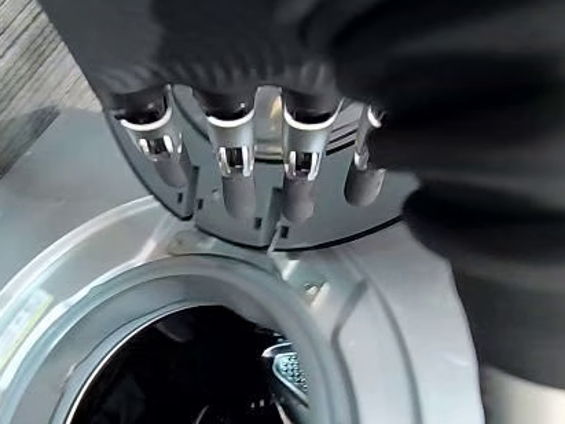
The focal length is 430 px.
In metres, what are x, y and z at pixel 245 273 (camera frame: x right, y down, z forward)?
(-0.030, 0.050, 0.337)

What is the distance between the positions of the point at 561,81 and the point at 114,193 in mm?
429

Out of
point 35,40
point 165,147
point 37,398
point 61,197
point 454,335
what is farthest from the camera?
point 35,40

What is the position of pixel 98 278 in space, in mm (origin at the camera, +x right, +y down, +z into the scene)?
(-173, 63, 392)

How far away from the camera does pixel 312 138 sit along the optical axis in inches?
5.33

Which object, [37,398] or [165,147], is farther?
[37,398]

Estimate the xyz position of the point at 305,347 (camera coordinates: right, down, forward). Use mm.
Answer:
(16, 95, 287)

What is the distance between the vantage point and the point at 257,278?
330 mm

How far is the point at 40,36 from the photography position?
1.748 ft

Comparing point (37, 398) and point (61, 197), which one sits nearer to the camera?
point (37, 398)

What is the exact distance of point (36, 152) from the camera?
1.640 ft

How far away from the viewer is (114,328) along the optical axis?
0.396 metres

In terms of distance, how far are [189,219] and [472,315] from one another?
0.310 meters

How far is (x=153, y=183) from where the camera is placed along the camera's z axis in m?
0.366

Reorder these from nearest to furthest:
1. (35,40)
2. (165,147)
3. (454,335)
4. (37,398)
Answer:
(165,147)
(454,335)
(37,398)
(35,40)

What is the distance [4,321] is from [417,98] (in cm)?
44.9

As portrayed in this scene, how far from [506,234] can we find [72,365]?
1.389ft

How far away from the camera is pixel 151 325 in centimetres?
42.1

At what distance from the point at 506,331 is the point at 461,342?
0.747 feet

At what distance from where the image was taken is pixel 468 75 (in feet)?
0.168

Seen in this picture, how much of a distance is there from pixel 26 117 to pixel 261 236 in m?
0.389

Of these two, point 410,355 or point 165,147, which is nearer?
point 165,147

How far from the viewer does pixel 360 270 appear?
12.10 inches
